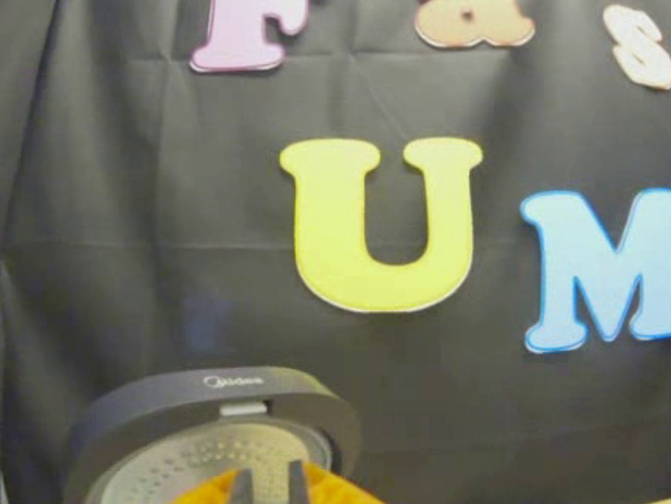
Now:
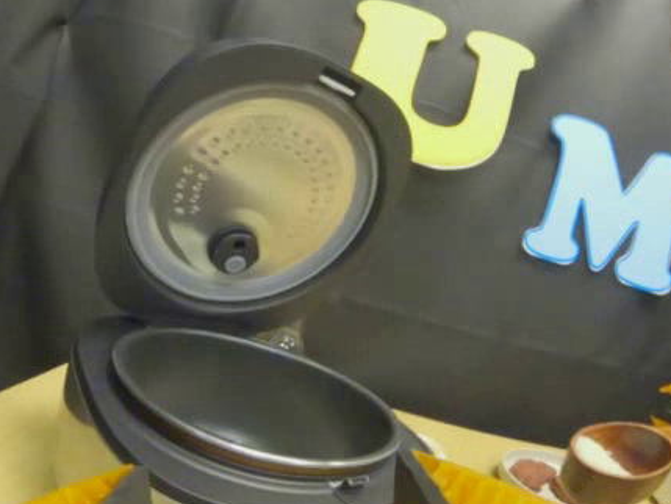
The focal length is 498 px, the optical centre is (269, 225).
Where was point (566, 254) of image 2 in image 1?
[575, 337]
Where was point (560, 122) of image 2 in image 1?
[529, 205]
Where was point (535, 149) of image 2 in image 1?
[512, 244]
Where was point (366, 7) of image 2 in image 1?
[289, 155]
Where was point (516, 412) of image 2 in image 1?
[577, 493]
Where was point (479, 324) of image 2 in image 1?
[512, 434]
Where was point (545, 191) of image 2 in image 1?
[535, 284]
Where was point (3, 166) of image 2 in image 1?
out of view
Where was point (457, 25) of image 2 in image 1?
[389, 141]
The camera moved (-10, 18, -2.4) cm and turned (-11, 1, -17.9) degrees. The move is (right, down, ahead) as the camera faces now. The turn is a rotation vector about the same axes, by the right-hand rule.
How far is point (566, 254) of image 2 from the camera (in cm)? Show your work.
Same point in image 1: (575, 337)
Lens distortion: too large to triangulate
Depth ≈ 85.8 cm
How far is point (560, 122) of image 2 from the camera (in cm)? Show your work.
Same point in image 1: (529, 205)
Lens distortion: too large to triangulate
Depth ≈ 85.3 cm
